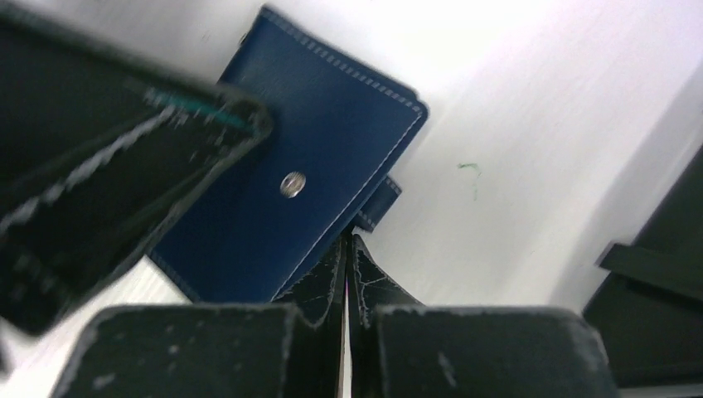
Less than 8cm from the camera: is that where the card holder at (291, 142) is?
No

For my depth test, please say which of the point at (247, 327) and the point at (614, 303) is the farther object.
The point at (614, 303)

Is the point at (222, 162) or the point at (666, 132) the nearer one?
The point at (222, 162)

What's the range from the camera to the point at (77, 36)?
7.6cm

